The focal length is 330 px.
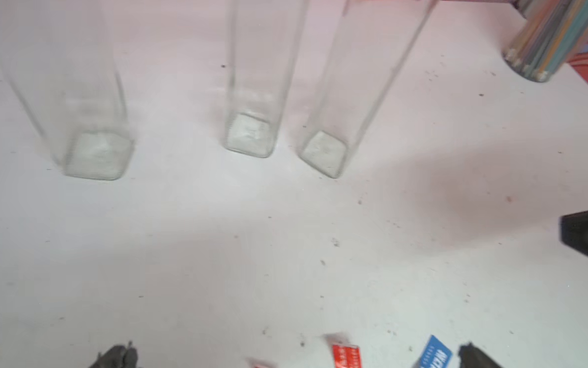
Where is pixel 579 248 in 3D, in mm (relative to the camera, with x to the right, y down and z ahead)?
(167, 35, 198)

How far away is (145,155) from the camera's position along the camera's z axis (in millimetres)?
315

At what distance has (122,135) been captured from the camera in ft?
1.045

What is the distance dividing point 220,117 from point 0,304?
230 mm

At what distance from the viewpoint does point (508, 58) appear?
540 millimetres

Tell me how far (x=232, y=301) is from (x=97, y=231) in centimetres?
12.3

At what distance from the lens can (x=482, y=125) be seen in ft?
1.468

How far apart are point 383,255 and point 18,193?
0.318 metres

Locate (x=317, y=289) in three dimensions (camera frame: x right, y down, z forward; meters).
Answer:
(0.020, 0.083, 0.284)

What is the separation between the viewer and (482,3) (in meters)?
0.639

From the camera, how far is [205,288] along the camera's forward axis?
26.5cm

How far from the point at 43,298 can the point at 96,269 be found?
0.036 m

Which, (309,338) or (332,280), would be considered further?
(332,280)

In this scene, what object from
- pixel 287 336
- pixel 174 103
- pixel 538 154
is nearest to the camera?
pixel 287 336

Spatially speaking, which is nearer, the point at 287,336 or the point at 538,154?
the point at 287,336

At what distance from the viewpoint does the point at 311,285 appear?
284 mm

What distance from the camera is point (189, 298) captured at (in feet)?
0.846

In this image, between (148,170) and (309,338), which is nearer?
(309,338)

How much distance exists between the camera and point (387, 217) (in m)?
0.337

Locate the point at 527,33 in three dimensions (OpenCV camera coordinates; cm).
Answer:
(36.0, -21.8, 51.2)

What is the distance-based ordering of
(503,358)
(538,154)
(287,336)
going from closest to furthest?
(287,336)
(503,358)
(538,154)

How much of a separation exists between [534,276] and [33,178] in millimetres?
473
